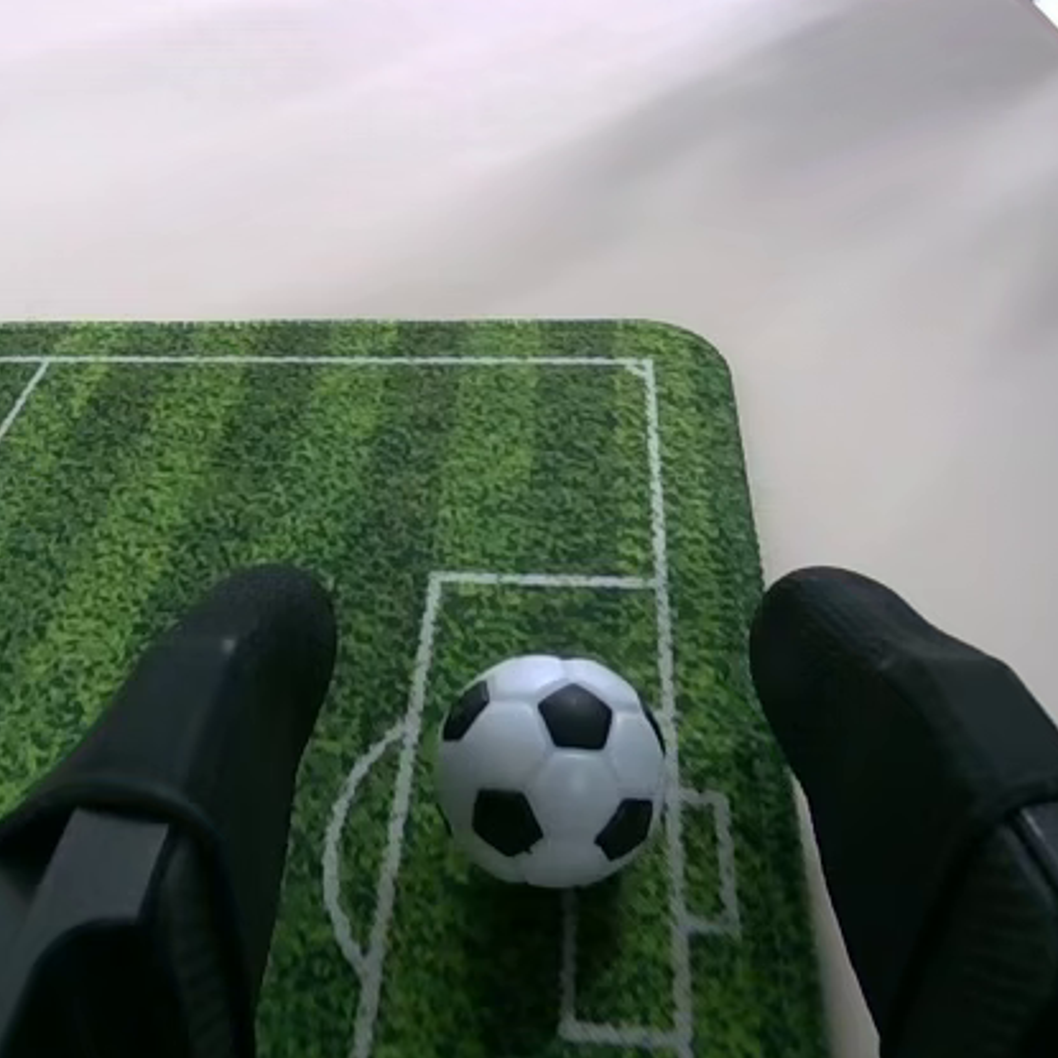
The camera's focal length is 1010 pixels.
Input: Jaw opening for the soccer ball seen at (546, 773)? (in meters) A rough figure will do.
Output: 0.02
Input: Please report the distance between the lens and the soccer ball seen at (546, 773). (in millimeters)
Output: 96
